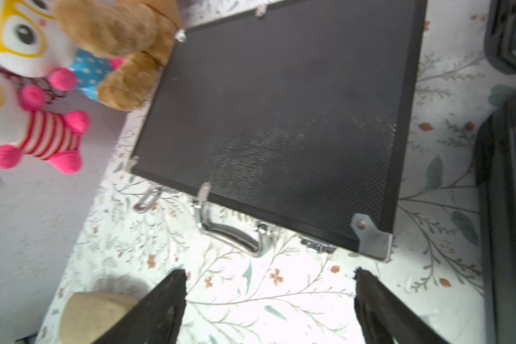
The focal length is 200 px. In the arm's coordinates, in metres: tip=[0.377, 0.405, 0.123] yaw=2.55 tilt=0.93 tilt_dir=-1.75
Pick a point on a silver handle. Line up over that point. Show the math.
Silver handle: pixel (229, 234)
Spot straight below the gripper: (323, 268)
Offset right in the picture ≈ -0.107 m
Offset up in the picture ≈ 0.030 m
Picture right, in the arm's axes = (cos(yaw), sin(yaw)) = (cos(2.55), sin(2.55)) = (-0.830, 0.558)
Picture up, in the arm's axes = (-sin(yaw), cos(yaw)) = (-0.558, -0.830)
Move = offset right × picture right + offset up × picture up = -0.107 × (-0.830, 0.558) + 0.030 × (-0.558, -0.830) = (0.072, -0.085) m
New position = tip + move = (0.377, 0.405) + (0.072, -0.085) = (0.449, 0.320) m
Distance to move = √(0.072² + (-0.085)²) = 0.111 m
Lined up to begin with (within 0.02 m)? 0.111 ≥ 0.02, so no
